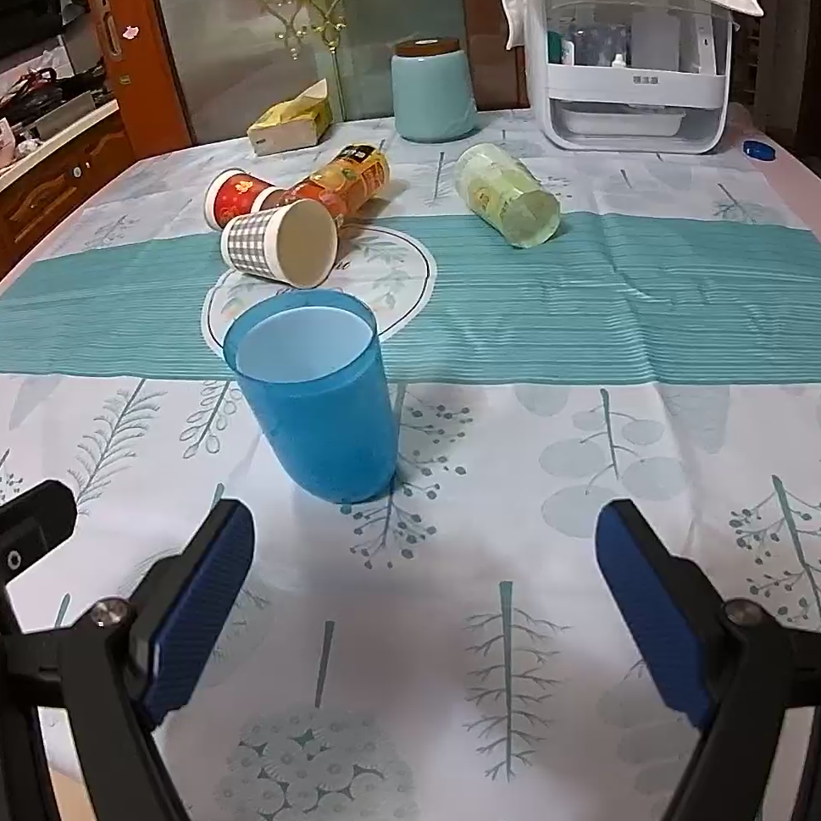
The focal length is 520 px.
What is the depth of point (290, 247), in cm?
38.9
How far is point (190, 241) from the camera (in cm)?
52.5
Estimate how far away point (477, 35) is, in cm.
71.1
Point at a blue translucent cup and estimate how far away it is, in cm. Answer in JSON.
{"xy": [302, 352], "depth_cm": 22.1}
